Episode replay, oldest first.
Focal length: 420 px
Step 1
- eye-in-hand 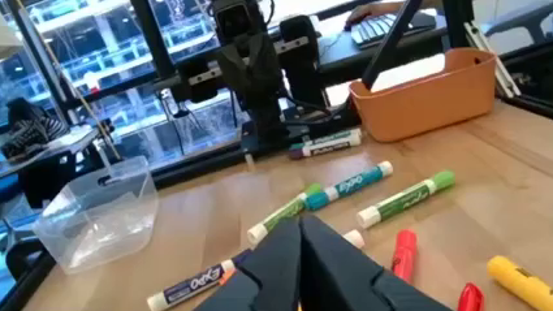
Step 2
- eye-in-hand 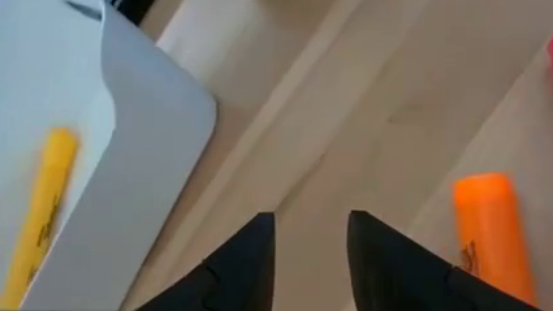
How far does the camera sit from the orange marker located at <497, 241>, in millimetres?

Estimated at 128 mm.

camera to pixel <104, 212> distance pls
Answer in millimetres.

Close to 179 mm.

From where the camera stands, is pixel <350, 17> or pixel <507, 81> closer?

Pretty sure it's pixel <507, 81>.

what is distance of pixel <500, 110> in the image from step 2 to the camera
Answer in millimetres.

Estimated at 152 mm.

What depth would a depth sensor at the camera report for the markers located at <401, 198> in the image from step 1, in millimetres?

About 449 mm from the camera.

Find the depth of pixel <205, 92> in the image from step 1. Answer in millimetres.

The depth is 587 mm.

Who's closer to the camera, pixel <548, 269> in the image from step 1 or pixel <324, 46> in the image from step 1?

Pretty sure it's pixel <548, 269> in the image from step 1.

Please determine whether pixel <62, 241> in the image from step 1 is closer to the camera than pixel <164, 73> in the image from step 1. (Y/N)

Y.

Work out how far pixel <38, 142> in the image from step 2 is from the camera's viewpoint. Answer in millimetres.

Approximately 267 mm.

